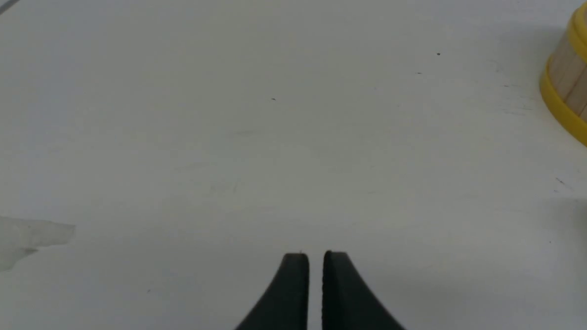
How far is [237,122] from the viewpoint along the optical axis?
1.088ft

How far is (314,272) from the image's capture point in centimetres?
24.4

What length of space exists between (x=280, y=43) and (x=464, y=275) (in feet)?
0.89

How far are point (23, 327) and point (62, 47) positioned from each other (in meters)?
0.26

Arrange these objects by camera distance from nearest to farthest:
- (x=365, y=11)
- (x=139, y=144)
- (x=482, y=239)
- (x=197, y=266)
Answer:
(x=197, y=266) < (x=482, y=239) < (x=139, y=144) < (x=365, y=11)

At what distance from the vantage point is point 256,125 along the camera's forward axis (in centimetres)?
33.1

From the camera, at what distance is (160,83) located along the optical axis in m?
0.36

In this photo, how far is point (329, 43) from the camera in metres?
0.43

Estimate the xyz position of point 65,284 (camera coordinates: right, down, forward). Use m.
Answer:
(-0.115, 0.060, 0.227)

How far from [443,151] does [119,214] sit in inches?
8.85

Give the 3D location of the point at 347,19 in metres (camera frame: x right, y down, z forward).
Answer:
(0.057, -0.155, 0.473)

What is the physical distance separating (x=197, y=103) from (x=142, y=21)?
0.469 feet

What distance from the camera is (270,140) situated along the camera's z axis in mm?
320

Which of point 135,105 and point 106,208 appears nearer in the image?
point 106,208

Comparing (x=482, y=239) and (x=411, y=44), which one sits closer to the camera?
(x=482, y=239)

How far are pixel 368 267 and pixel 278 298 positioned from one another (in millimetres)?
168

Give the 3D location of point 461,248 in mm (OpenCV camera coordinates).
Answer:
(99, 49, 263)

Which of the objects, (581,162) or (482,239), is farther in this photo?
(581,162)

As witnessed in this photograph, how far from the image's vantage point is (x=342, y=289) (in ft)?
0.31

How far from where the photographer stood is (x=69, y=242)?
0.24 meters

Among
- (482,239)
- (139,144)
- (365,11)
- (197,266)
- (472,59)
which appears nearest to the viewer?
(197,266)

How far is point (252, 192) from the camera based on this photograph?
0.28m

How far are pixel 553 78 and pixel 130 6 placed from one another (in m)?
0.40
